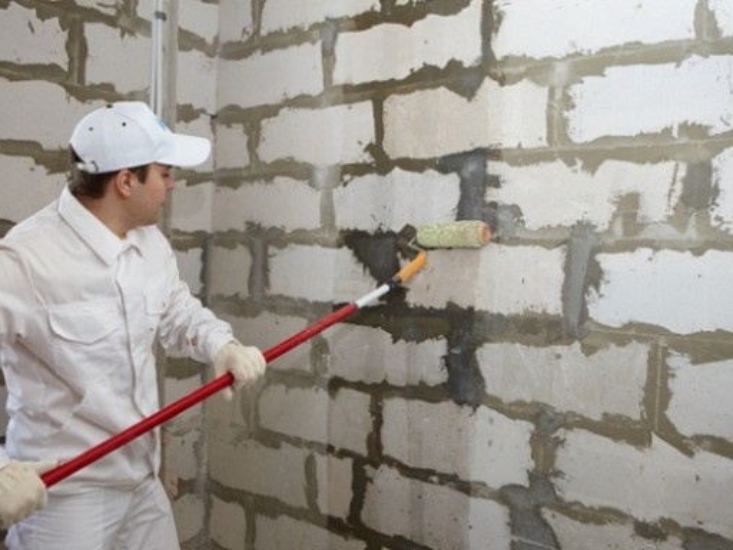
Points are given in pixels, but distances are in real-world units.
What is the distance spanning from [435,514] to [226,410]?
0.91 m

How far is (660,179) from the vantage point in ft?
4.95

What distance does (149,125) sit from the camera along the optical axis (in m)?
1.59

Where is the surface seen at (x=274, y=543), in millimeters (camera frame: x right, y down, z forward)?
(-325, 944, 2269)

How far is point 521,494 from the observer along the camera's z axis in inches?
67.9

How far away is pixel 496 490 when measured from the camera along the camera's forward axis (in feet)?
5.80

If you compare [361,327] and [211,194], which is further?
[211,194]

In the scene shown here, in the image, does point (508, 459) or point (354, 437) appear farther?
point (354, 437)

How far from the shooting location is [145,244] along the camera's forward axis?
170 cm

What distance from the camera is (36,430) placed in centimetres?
146

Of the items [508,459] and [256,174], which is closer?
[508,459]

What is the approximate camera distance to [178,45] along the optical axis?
224 cm

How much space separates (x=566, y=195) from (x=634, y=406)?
21.1 inches

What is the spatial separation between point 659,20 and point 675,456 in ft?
3.28

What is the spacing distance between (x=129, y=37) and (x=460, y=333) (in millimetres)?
1473

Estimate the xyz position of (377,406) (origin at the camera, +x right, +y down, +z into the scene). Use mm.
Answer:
(33, 403, 1992)

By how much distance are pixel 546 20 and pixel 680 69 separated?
1.17 feet

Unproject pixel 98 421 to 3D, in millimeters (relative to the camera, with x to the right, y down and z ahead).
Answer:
(-621, 339, 1484)

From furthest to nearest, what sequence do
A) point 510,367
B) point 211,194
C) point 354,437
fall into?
point 211,194
point 354,437
point 510,367

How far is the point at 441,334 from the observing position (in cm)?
185

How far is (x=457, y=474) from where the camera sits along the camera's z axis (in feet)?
6.02

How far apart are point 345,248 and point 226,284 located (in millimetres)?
591

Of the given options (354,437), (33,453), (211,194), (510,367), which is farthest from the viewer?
(211,194)
